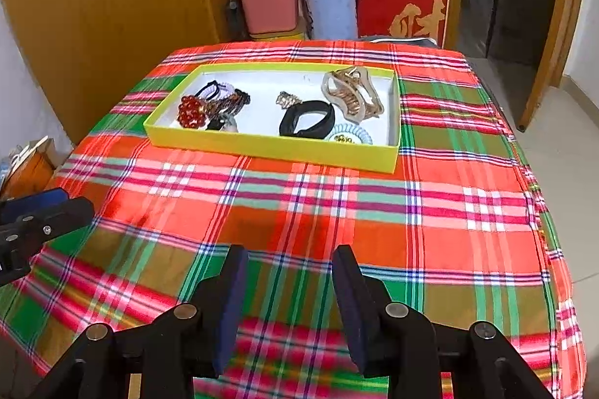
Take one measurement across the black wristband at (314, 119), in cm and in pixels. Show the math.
True span ≈ 5.5 cm
Edges: (283, 116), (334, 121)
Span in pixels = √((334 − 283)² + (121 − 116)²) = 51 px
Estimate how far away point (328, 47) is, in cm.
47.8
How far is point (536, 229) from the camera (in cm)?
20.4
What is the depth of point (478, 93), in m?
0.355
